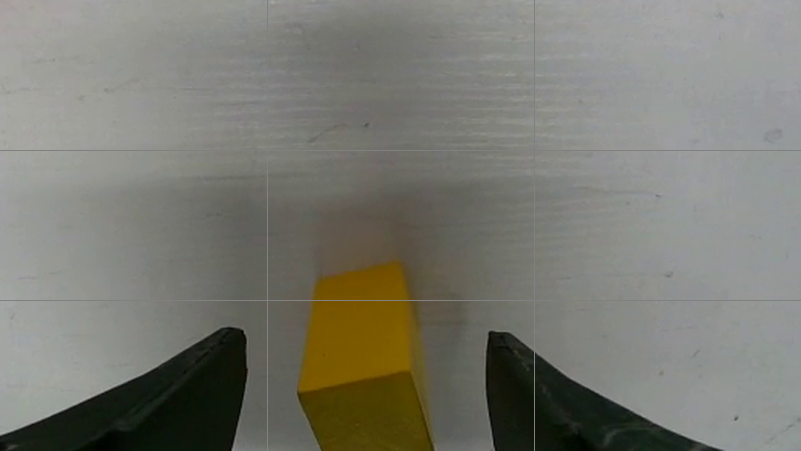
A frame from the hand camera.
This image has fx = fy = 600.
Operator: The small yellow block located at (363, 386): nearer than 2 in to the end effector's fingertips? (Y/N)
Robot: Y
